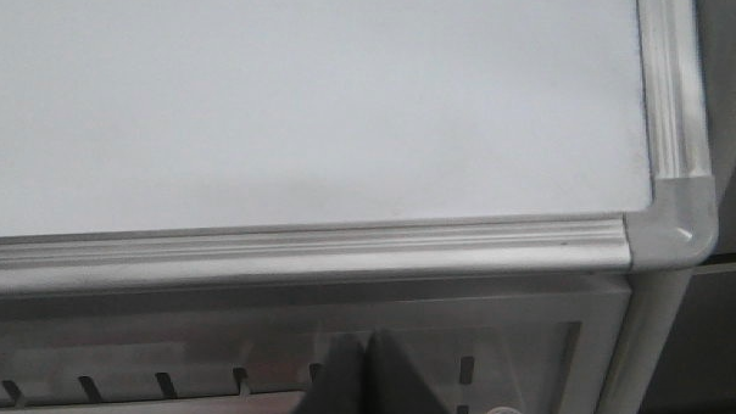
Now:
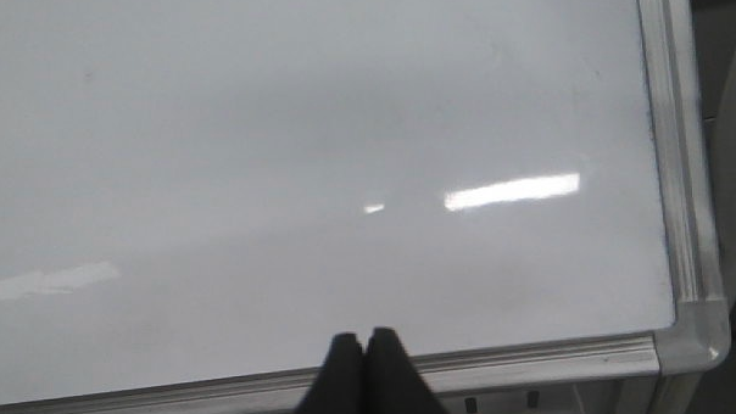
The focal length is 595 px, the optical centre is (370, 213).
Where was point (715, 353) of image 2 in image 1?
[700, 242]
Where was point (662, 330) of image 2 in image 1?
[635, 212]
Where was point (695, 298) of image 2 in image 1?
[676, 174]
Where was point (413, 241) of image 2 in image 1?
[337, 80]
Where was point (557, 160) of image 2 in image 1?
out of view
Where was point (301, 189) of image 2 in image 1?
[202, 2]
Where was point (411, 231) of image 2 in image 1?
[335, 67]
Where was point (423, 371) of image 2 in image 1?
[331, 246]
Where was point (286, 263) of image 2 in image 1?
[170, 93]
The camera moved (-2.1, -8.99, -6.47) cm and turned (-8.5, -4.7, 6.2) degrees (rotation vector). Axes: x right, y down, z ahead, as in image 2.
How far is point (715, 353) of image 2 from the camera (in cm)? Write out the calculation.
Match in image 1: (700, 242)
Lens distortion: small
Corrected for the turn = (700, 242) rotated by (8.5, 4.7, -6.2) degrees = (767, 112)
Shift in y = 112 - 353 = -241 px
Pixels from centre = 112 - 213 = -101 px
Depth = (focal length × move down - pixels from centre × move ahead) / shift = (595 × (-8.99) - (-101) × (-6.47)) / (-241) = (-5349.05 - 653.47) / (-241) = -6002.52 / (-241) = 24.9 cm
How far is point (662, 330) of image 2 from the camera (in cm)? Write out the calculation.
Match in image 1: (635, 212)
Lens distortion: small
Corrected for the turn = (635, 212) rotated by (8.5, 4.7, -6.2) degrees = (694, 88)
Shift in y = 88 - 330 = -242 px
Pixels from centre = 88 - 213 = -125 px
Depth = (focal length × move down - pixels from centre × move ahead) / shift = (595 × (-8.99) - (-125) × (-6.47)) / (-242) = (-5349.05 - 808.75) / (-242) = -6157.8 / (-242) = 25.4 cm
